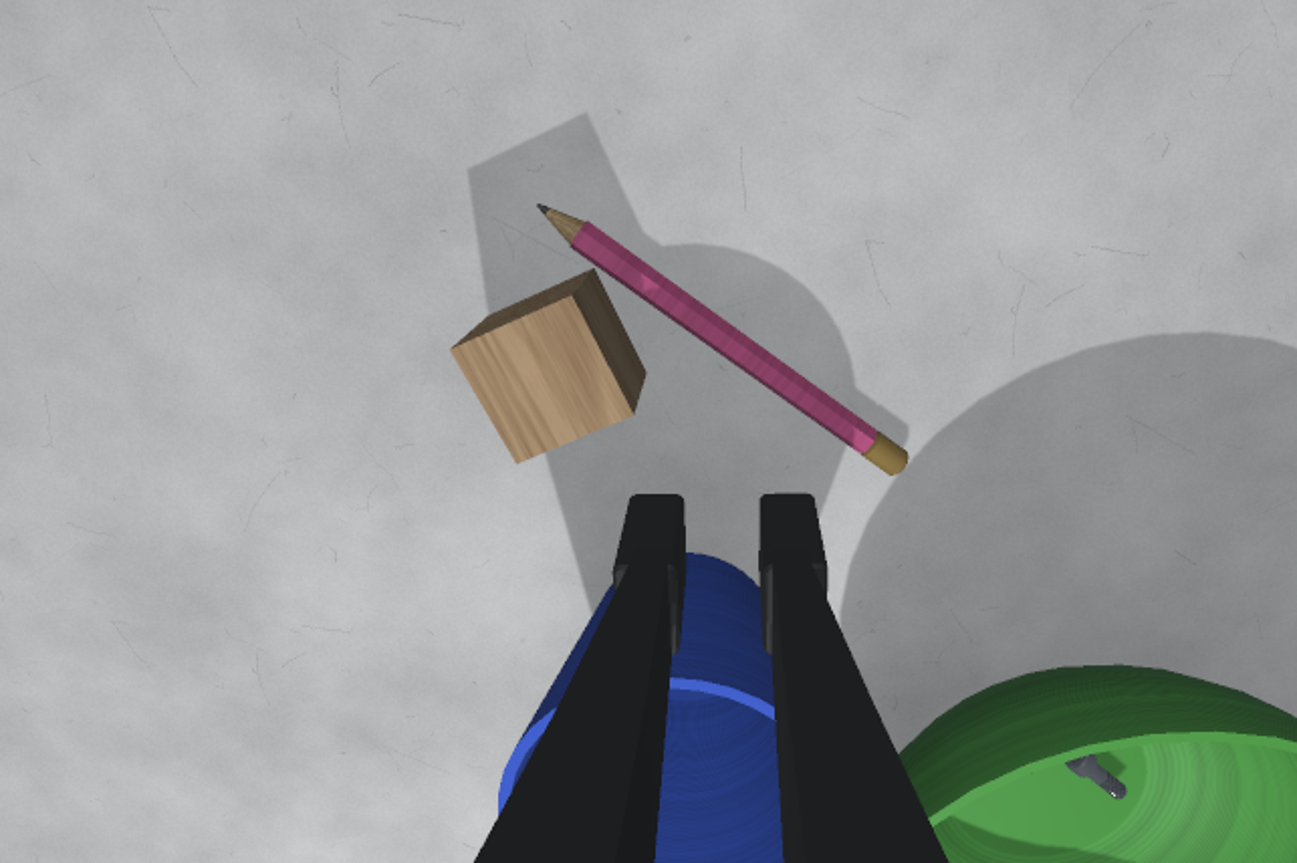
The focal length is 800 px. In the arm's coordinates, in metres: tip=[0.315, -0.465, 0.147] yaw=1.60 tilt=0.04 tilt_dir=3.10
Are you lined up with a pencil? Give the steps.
Pencil: pixel (727, 339)
Where the gripper would land: (725, 352)
Offset right in the picture ≈ 0.000 m
Offset up in the picture ≈ 0.004 m
Picture right, in the arm's axes = (cos(yaw), sin(yaw)) = (cos(1.60), sin(1.60)) = (-0.029, 1.000)
Picture up, in the arm's axes = (-sin(yaw), cos(yaw)) = (-1.000, -0.029)
Move = offset right × picture right + offset up × picture up = 0.000 × (-0.029, 1.000) + 0.004 × (-1.000, -0.029) = (-0.004, 0.000) m
Target = tip + move = (0.315, -0.465) + (-0.004, 0.000) = (0.311, -0.465) m
Distance to move = √((-0.004)² + 0.000²) = 0.004 m
Lined up (within 0.02 m)? 0.004 < 0.02, so yes
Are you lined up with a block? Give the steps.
Block: pixel (553, 367)
Where the gripper would land: (725, 352)
Offset right in the picture ≈ -0.043 m
Offset up in the picture ≈ 0.004 m
Picture right, in the arm's axes = (cos(yaw), sin(yaw)) = (cos(1.60), sin(1.60)) = (-0.029, 1.000)
Picture up, in the arm's axes = (-sin(yaw), cos(yaw)) = (-1.000, -0.029)
Move = offset right × picture right + offset up × picture up = -0.043 × (-0.029, 1.000) + 0.004 × (-1.000, -0.029) = (-0.003, -0.043) m
Target = tip + move = (0.315, -0.465) + (-0.003, -0.043) = (0.312, -0.508) m
Distance to move = √((-0.003)² + (-0.043)²) = 0.043 m
Lined up (within 0.02 m)? 0.043 ≥ 0.02, so no
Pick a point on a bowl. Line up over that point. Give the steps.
Bowl: pixel (1166, 787)
Where the gripper would land: (725, 352)
Offset right in the picture ≈ 0.155 m
Offset up in the picture ≈ -0.166 m
Picture right, in the arm's axes = (cos(yaw), sin(yaw)) = (cos(1.60), sin(1.60)) = (-0.029, 1.000)
Picture up, in the arm's axes = (-sin(yaw), cos(yaw)) = (-1.000, -0.029)
Move = offset right × picture right + offset up × picture up = 0.155 × (-0.029, 1.000) + (-0.166) × (-1.000, -0.029) = (0.162, 0.160) m
Target = tip + move = (0.315, -0.465) + (0.162, 0.160) = (0.477, -0.305) m
Distance to move = √(0.162² + 0.160²) = 0.228 m
Lined up to begin with (within 0.02 m)? 0.228 ≥ 0.02, so no
